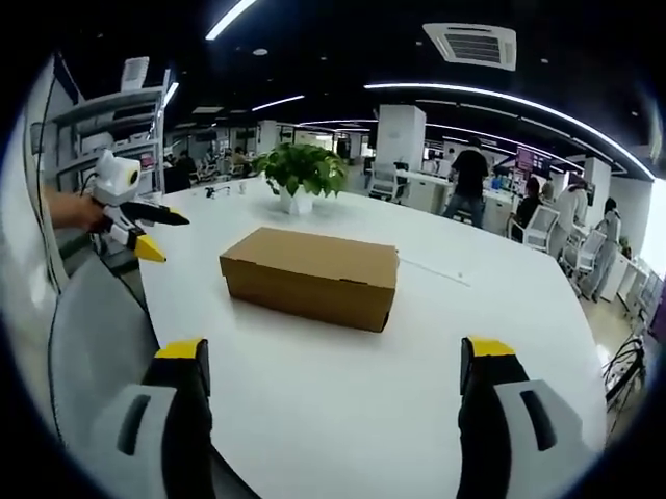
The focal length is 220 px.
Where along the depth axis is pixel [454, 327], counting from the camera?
337 millimetres

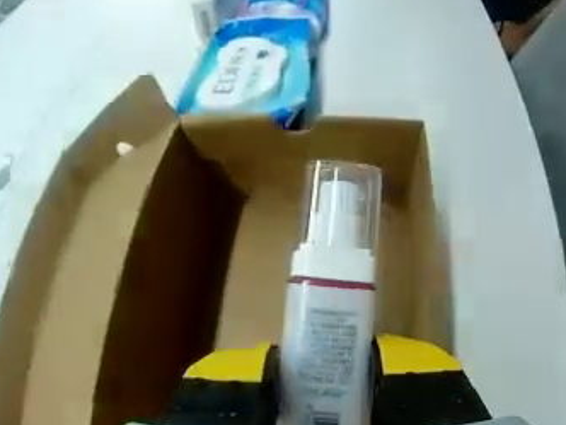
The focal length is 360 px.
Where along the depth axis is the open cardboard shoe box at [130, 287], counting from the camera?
178 millimetres

